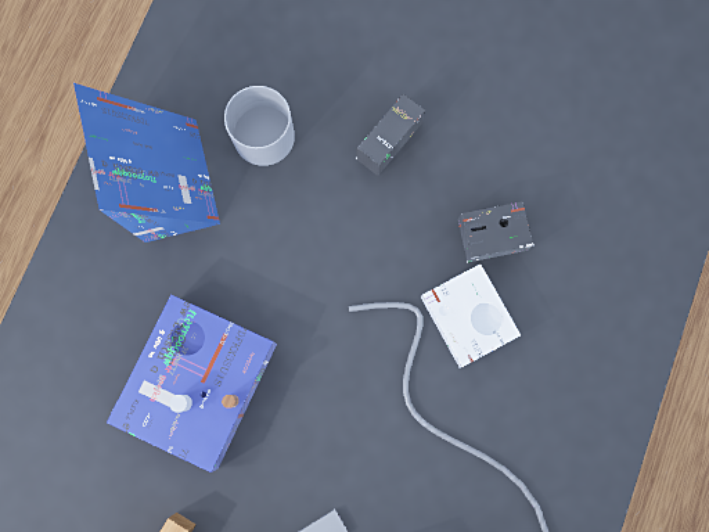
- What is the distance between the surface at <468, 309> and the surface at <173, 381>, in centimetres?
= 34.5
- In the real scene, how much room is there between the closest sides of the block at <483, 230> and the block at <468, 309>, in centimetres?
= 0.8
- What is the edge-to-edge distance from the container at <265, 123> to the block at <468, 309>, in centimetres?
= 24.0
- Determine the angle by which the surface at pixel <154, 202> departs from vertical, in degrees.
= 30
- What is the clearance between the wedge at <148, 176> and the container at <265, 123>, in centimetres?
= 3.9
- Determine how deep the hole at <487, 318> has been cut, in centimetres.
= 1.3
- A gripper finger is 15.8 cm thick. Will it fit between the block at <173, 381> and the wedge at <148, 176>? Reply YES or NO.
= NO
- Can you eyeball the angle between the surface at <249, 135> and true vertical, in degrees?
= 90
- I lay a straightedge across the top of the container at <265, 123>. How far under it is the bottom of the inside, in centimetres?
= 5.7
